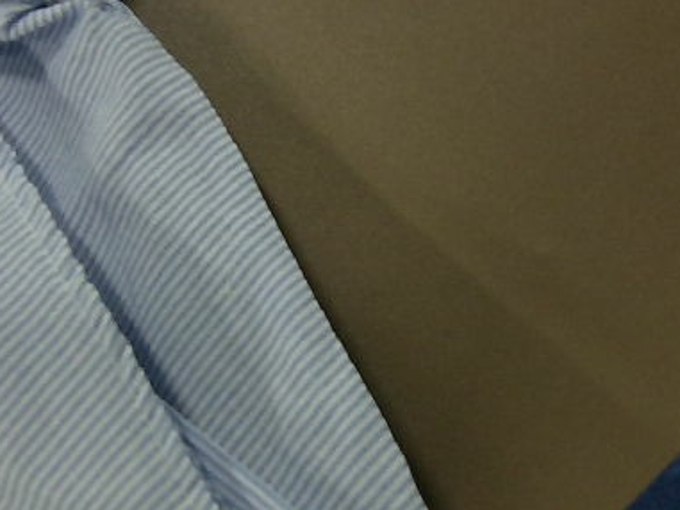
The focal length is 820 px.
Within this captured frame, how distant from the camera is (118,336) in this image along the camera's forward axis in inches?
6.96

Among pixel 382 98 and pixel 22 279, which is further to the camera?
pixel 382 98

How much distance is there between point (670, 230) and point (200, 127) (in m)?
0.11

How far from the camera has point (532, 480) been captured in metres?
0.19

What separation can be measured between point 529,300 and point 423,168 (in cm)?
4.1

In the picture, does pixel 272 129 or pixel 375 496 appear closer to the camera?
pixel 375 496

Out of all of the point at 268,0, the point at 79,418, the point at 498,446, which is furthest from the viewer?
the point at 268,0

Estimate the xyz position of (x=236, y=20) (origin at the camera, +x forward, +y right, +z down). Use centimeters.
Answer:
(21.4, -2.7, -6.0)

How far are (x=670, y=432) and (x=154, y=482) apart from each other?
0.12 m

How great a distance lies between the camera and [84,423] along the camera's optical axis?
6.77 inches

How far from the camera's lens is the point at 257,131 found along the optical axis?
210mm

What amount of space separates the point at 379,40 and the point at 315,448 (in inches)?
4.00

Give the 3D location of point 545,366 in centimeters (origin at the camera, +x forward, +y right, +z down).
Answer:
(19.4, 4.8, 2.6)

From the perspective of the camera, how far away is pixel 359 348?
0.656 ft

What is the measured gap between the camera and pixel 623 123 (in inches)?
7.75

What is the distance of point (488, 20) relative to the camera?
205mm

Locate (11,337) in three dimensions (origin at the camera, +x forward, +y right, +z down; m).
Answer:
(0.177, -0.071, 0.018)

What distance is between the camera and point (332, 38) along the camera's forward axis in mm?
210

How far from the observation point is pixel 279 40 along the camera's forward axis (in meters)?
0.21

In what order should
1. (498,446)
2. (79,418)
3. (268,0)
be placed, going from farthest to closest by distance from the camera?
(268,0) → (498,446) → (79,418)

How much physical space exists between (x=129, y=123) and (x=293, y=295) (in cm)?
5.7
